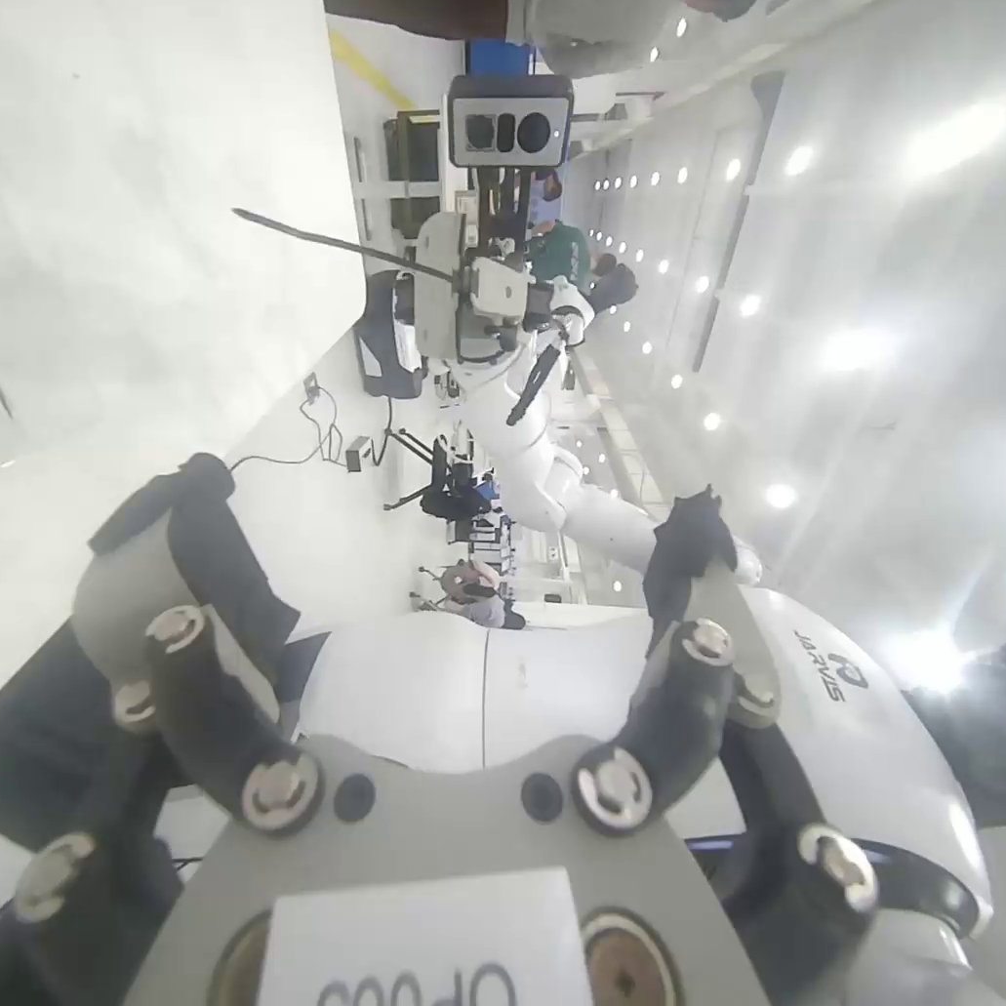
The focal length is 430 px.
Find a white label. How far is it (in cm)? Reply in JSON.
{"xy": [495, 940], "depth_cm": 4.6}
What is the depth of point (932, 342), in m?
3.285
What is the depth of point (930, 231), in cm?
325.2
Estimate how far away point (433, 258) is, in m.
0.192
